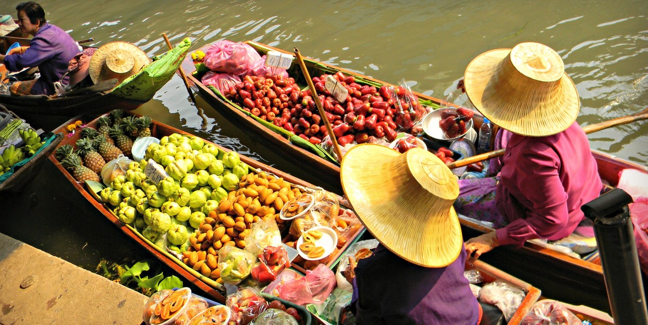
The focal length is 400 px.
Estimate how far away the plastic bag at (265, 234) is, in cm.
322.3
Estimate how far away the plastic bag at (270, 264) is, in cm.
302.3
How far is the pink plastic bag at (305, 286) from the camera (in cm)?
277.0
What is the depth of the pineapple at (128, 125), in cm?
490.2
